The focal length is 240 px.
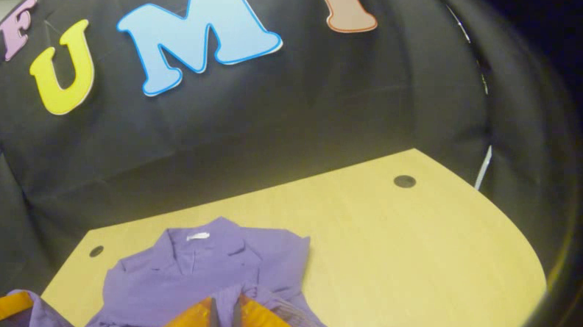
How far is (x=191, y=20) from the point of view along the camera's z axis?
41.3cm

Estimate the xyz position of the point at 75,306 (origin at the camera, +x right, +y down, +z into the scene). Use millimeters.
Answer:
(-439, 346, 251)

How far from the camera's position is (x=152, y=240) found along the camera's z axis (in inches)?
18.62

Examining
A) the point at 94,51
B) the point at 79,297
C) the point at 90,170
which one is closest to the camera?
the point at 79,297

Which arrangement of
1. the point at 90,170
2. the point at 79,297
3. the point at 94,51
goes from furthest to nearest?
the point at 90,170
the point at 94,51
the point at 79,297

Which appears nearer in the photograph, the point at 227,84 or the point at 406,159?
the point at 227,84

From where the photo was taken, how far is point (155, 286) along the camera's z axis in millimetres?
317

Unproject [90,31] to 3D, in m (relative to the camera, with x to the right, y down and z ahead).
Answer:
(-0.494, -0.459, 0.378)

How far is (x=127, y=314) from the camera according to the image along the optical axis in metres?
0.24

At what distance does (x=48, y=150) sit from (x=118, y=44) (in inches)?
18.59

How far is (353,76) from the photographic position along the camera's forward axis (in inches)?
21.01

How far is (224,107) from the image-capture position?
1.679 feet

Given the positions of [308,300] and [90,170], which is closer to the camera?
[308,300]

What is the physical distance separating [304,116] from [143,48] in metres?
0.43

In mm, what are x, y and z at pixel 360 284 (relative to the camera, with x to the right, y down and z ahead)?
(117, 194, 304)

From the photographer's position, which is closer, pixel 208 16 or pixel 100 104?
pixel 208 16

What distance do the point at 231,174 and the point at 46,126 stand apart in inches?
25.66

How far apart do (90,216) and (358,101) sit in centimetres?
93.7

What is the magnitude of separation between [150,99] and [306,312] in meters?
0.59

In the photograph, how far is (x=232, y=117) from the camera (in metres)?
0.53

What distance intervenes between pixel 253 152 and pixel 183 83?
0.828ft

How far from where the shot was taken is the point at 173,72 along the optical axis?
1.516 ft

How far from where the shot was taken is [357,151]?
0.62 m
